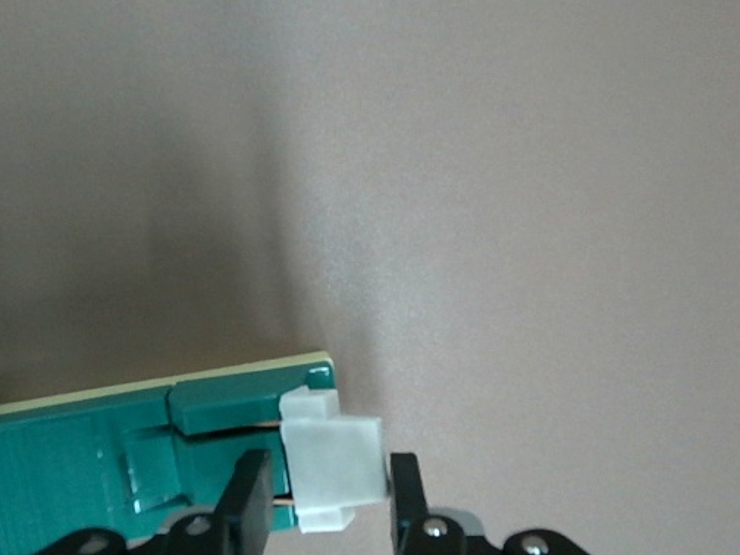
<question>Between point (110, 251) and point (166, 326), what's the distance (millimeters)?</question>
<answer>~32 mm</answer>
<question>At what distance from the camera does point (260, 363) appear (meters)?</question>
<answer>~0.205 m</answer>
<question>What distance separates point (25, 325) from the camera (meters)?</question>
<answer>~0.193 m</answer>
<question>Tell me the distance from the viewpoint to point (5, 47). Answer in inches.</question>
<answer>~7.4 in</answer>
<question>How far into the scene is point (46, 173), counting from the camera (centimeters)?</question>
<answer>~19.2 cm</answer>
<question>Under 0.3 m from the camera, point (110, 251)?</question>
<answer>Yep</answer>
